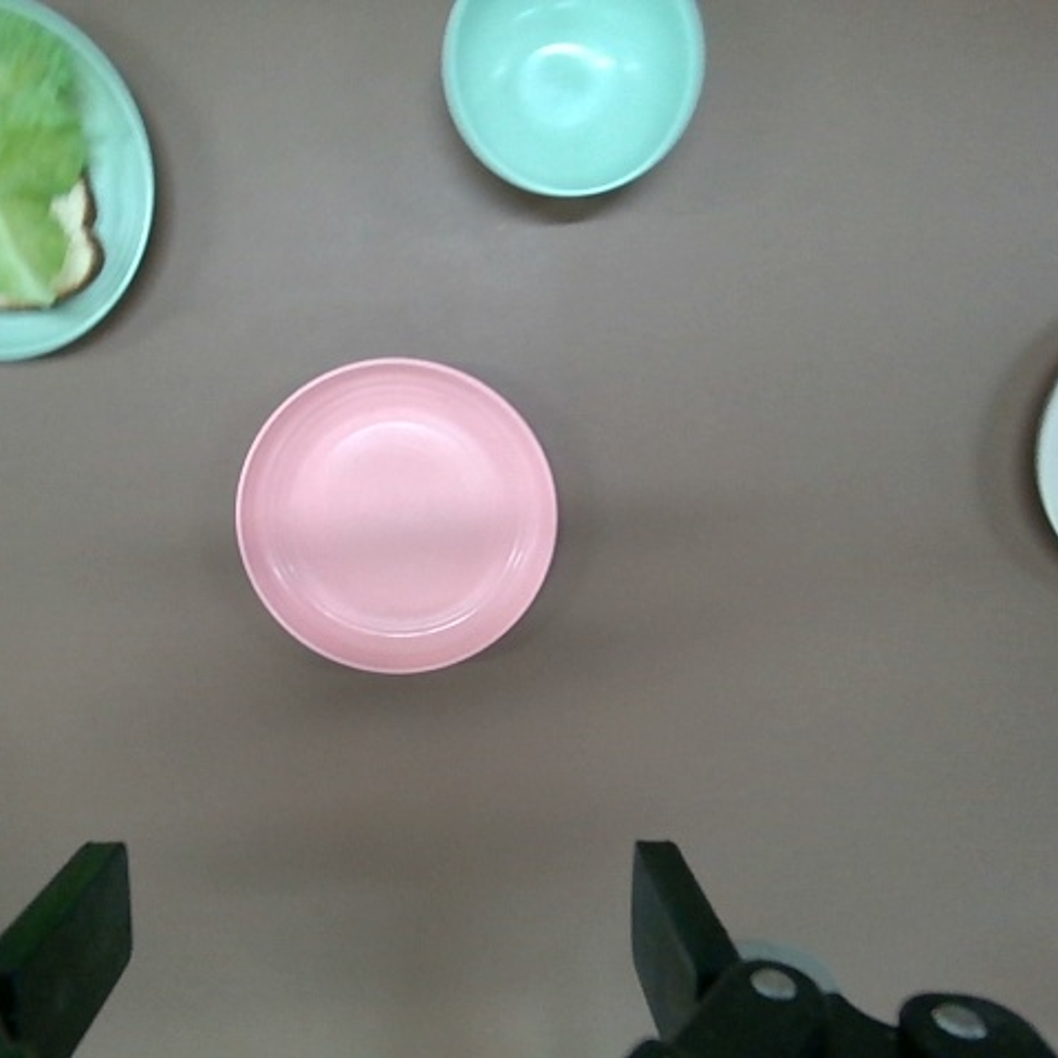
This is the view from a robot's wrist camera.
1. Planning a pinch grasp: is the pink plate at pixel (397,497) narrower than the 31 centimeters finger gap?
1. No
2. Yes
2
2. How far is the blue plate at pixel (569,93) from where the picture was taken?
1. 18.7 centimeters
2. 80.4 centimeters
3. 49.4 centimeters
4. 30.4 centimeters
3
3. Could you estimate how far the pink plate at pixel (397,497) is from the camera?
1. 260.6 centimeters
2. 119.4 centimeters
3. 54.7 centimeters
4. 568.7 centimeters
3
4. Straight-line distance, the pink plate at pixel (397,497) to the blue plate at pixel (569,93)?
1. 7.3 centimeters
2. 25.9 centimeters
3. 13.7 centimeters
2
